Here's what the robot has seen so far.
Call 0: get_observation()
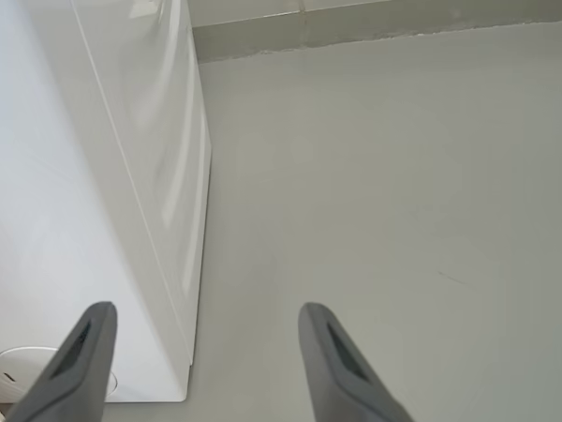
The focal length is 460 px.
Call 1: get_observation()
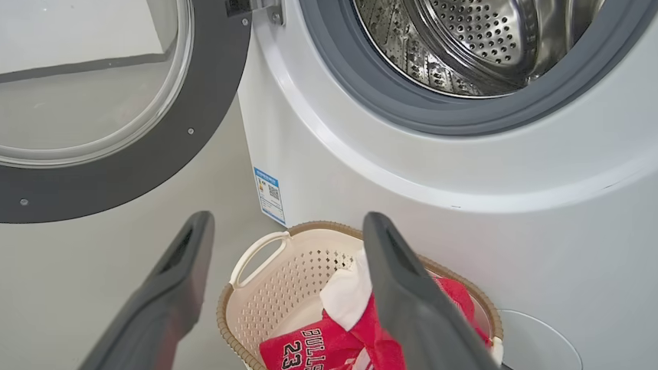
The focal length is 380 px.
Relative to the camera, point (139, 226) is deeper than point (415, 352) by 70.5 cm.
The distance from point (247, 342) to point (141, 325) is 47.7 cm.
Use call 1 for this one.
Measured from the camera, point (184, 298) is 7.7 cm away.
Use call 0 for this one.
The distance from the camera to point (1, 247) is 26.4 cm.
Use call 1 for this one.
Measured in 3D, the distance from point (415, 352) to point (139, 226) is 83.0 cm.
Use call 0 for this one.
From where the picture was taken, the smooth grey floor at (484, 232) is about 62.1 cm away.
